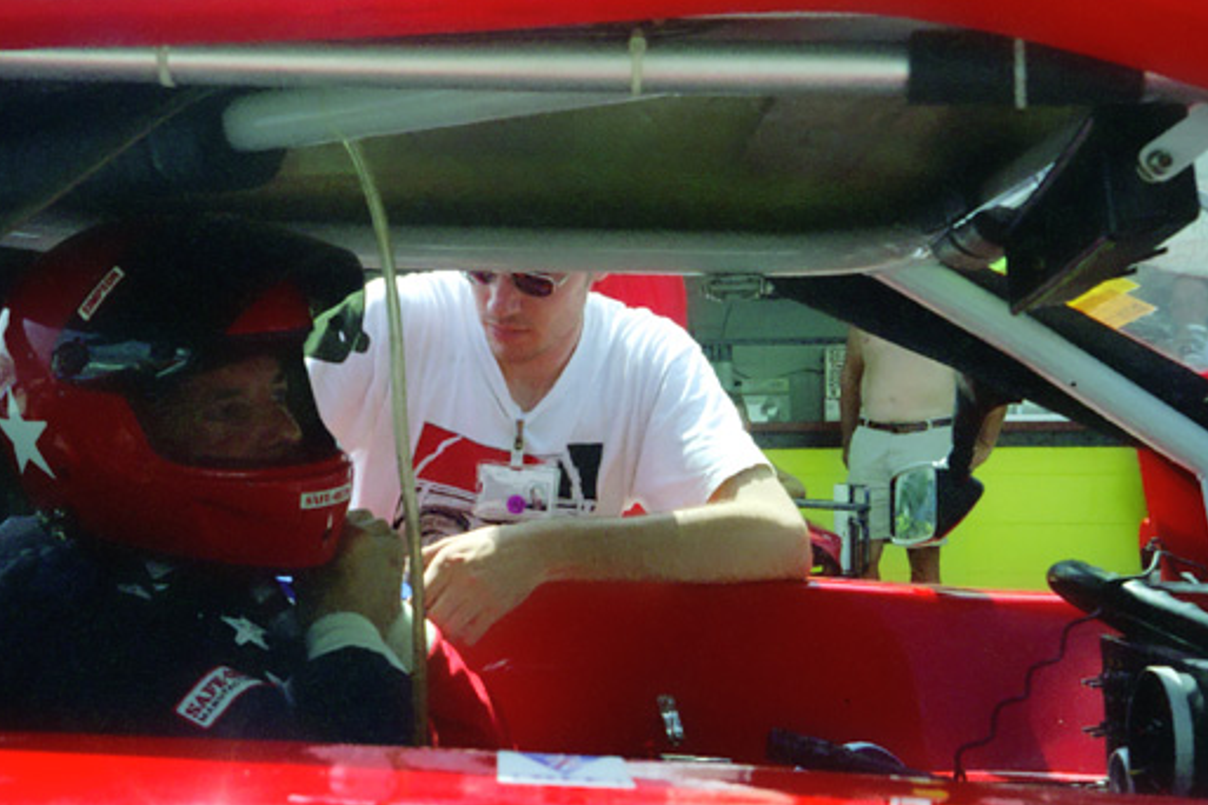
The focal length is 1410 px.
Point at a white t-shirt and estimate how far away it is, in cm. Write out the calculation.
Pixel: (575, 429)
Endpoints: (316, 391), (749, 438)
Size in pixels = √((749 − 316)² + (438 − 391)²) = 436 px
True size ≈ 54.8 cm
Depth = focal length × true size / size in pixels = 1410 × 54.8 / 436 = 177.2 cm
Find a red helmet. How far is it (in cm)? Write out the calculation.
Pixel: (149, 351)
Endpoints: (60, 248), (314, 563)
Size in pixels = √((314 − 60)² + (563 − 248)²) = 405 px
True size ≈ 30.5 cm
Depth = focal length × true size / size in pixels = 1410 × 30.5 / 405 = 106.2 cm
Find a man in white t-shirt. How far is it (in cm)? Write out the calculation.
Pixel: (552, 443)
Endpoints: (312, 363), (806, 542)
Size in pixels = √((806 − 312)² + (542 − 363)²) = 525 px
True size ≈ 65.1 cm
Depth = focal length × true size / size in pixels = 1410 × 65.1 / 525 = 174.8 cm
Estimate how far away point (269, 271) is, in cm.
107.5
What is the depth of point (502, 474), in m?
1.70
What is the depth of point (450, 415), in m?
1.75
